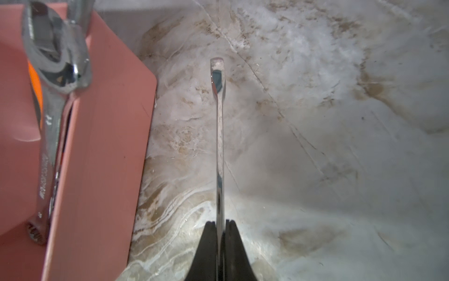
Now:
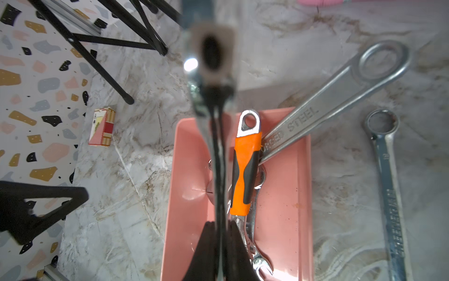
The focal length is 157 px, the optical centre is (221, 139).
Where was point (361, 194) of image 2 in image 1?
[201, 137]
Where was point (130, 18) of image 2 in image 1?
out of view
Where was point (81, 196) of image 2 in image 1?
moved
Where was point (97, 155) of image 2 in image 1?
out of view
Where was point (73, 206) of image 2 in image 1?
moved
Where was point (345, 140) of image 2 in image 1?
[197, 81]
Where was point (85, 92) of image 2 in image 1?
out of view
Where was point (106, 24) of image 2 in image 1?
out of view
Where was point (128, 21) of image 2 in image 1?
out of view
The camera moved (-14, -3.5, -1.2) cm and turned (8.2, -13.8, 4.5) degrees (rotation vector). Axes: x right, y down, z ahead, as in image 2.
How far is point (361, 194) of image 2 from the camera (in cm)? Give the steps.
In image 1: (201, 137)
Lens distortion: small
With the camera's turn undone = (201, 137) rotated by (-8.2, 13.8, -4.5) degrees = (240, 160)
Shift in x = 240 - 361 = -121 px
Pixels from centre = 240 - 221 = 19 px
Depth = (focal length × move right - pixels from centre × move ahead) / shift = (157 × (-14) - 19 × (-1.2)) / (-121) = (-2198 - (-22.8)) / (-121) = -2175.2 / (-121) = 18.0 cm
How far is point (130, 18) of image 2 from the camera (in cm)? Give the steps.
In image 1: out of view, so can't triangulate
Estimated depth ≈ 27.9 cm
